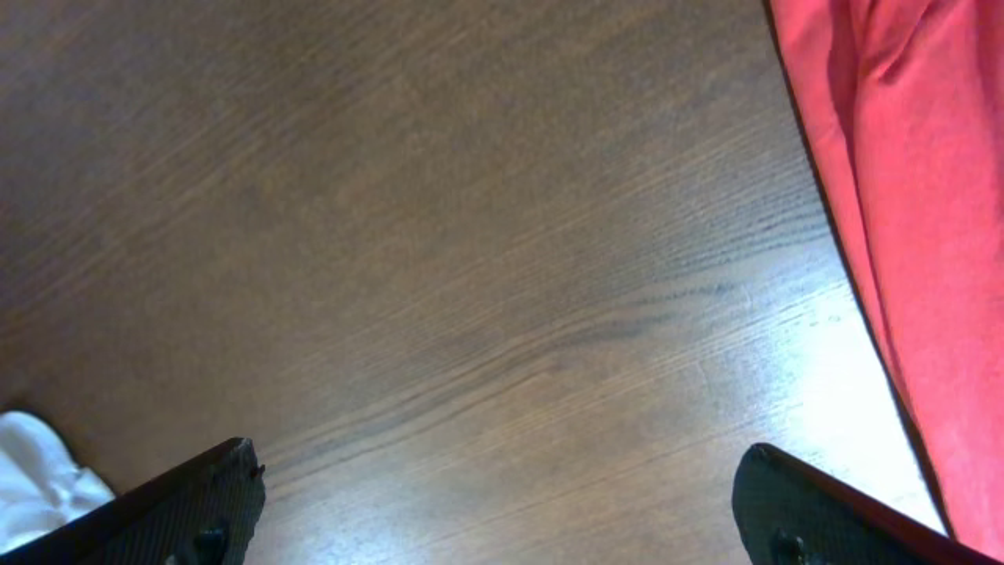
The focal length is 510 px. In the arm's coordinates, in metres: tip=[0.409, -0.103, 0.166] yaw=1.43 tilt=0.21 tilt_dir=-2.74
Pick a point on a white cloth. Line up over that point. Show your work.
White cloth: at (54, 492)
Going straight down, the gripper lands at: (536, 265)
Gap right in the picture: about -0.327 m
Gap up in the picture: about -0.168 m
Picture right, in the arm's axes = (cos(yaw), sin(yaw)) = (cos(1.43), sin(1.43)) = (0.140, 0.990)
Picture up, in the arm's axes = (-sin(yaw), cos(yaw)) = (-0.990, 0.140)
Move = gap right * picture right + gap up * picture up = -0.327 * (0.140, 0.990) + (-0.168) * (-0.990, 0.140) = (0.121, -0.347) m
Goal = tip + move = (0.409, -0.103) + (0.121, -0.347) = (0.530, -0.450) m
Length of the move = sqrt(0.121^2 + (-0.347)^2) = 0.367 m
Lined up before moving (within 0.02 m)? 0.367 >= 0.02, so no
